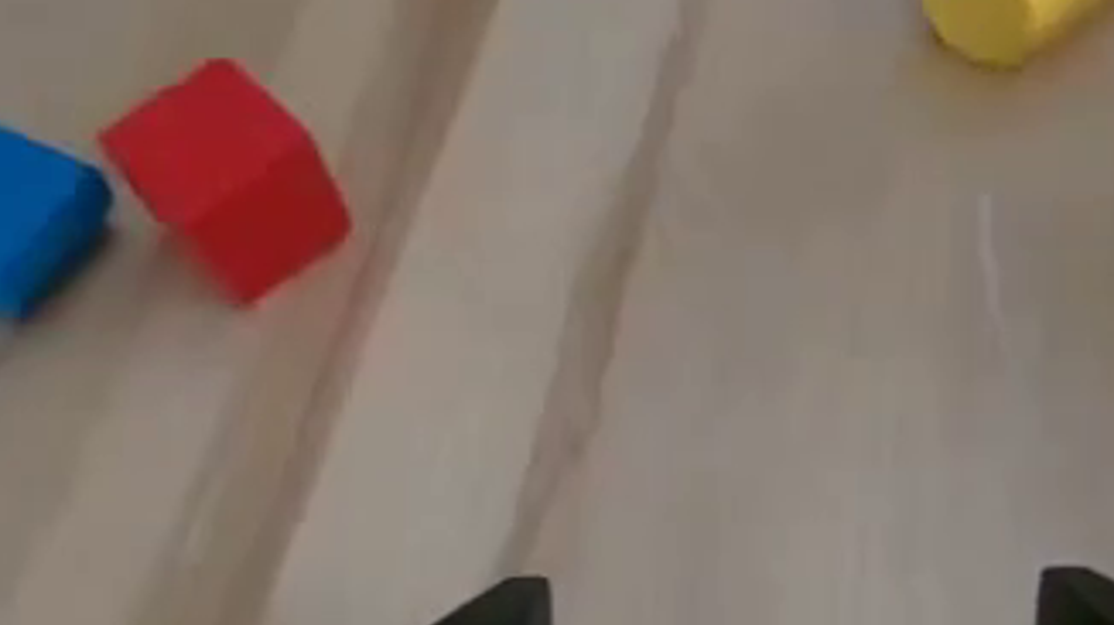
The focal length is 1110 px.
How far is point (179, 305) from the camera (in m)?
0.223
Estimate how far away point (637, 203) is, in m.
0.232
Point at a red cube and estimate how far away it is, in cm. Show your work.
Pixel: (216, 155)
Endpoints: (167, 228), (301, 128)
Apparent size = √((301 − 167)² + (228 − 128)²) = 167 px
Actual size ≈ 3.0 cm
Depth = focal length × actual size / apparent size = 1110 × 3.0 / 167 = 19.9 cm
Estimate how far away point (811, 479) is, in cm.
20.2
